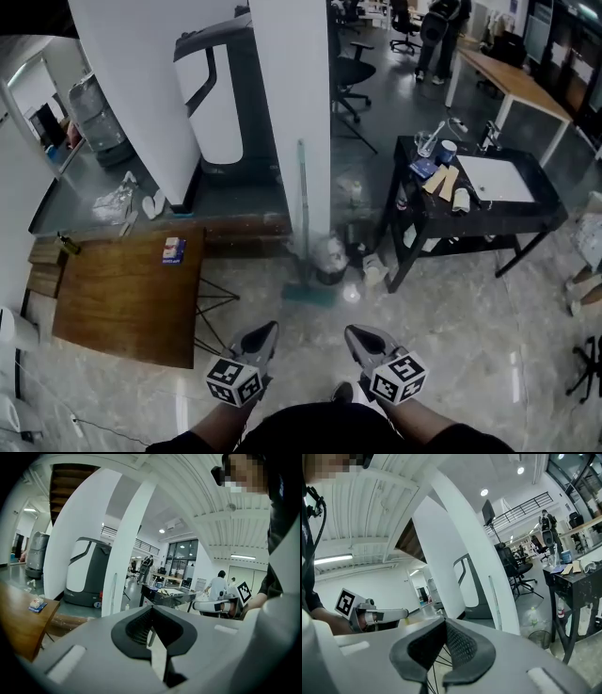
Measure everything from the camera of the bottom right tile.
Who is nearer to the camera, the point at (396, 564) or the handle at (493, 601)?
the handle at (493, 601)
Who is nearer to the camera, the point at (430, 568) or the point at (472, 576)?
the point at (472, 576)
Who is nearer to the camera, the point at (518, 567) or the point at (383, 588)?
the point at (518, 567)
